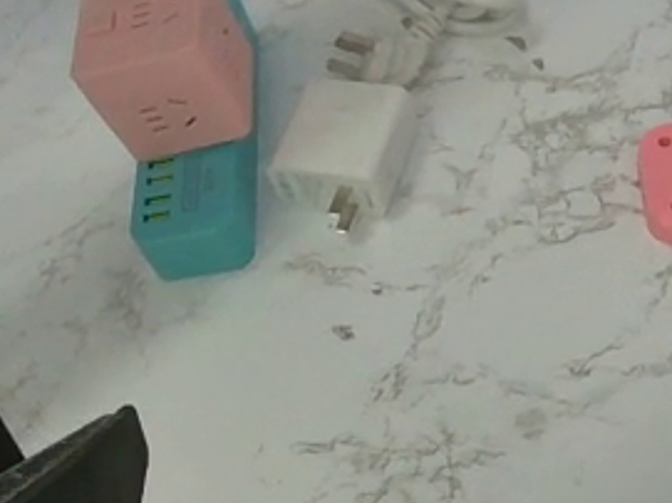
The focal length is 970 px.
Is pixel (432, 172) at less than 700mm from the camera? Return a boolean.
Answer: true
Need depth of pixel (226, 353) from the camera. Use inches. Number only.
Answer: 17.1
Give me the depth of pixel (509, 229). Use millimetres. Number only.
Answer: 433
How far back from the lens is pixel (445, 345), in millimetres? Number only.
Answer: 407
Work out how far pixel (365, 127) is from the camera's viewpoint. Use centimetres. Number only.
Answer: 44.7
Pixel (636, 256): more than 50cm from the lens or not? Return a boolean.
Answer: false
